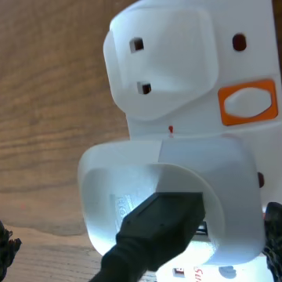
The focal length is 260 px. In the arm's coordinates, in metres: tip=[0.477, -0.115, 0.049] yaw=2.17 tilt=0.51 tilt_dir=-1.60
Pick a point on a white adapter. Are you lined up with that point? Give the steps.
White adapter: at (237, 200)
Where the gripper would land: (125, 232)
Error right in the image ≈ 0.037 m
Error up in the image ≈ 0.019 m
Image right, in the arm's axes = (cos(yaw), sin(yaw)) = (cos(2.17), sin(2.17)) = (-0.564, 0.826)
Image up, in the arm's axes = (-sin(yaw), cos(yaw)) = (-0.826, -0.564)
Move = error right · image right + error up · image up = 0.037 · (-0.564, 0.826) + 0.019 · (-0.826, -0.564) = (-0.037, 0.020) m
Goal = tip + move = (0.477, -0.115) + (-0.037, 0.020) = (0.440, -0.095) m
Distance to move = √((-0.037)² + 0.020²) = 0.042 m
Lined up (within 0.02 m)? 0.042 ≥ 0.02, so no
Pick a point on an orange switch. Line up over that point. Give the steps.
Orange switch: at (248, 102)
Where the gripper would land: (125, 232)
Error right in the image ≈ 0.038 m
Error up in the image ≈ 0.049 m
Image right, in the arm's axes = (cos(yaw), sin(yaw)) = (cos(2.17), sin(2.17)) = (-0.564, 0.826)
Image up, in the arm's axes = (-sin(yaw), cos(yaw)) = (-0.826, -0.564)
Move = error right · image right + error up · image up = 0.038 · (-0.564, 0.826) + 0.049 · (-0.826, -0.564) = (-0.062, 0.004) m
Goal = tip + move = (0.477, -0.115) + (-0.062, 0.004) = (0.415, -0.111) m
Distance to move = √((-0.062)² + 0.004²) = 0.062 m
Lined up before the move (within 0.02 m)? 0.062 ≥ 0.02, so no
